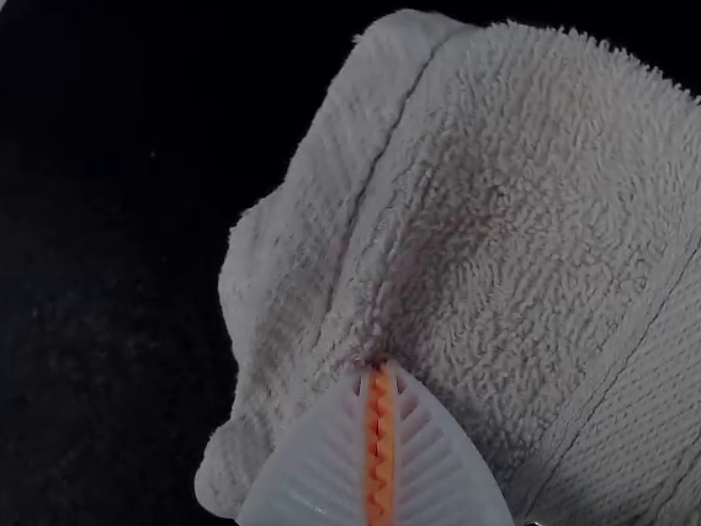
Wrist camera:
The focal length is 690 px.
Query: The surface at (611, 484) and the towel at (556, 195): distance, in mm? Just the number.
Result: 62
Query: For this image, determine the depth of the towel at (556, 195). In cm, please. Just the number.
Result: 13.5
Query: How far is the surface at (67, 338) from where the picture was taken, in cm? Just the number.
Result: 23.2
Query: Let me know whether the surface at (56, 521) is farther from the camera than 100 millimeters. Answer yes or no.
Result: yes
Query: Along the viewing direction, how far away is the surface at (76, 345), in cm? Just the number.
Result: 22.7
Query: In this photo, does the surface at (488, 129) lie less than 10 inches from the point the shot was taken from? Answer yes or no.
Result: yes
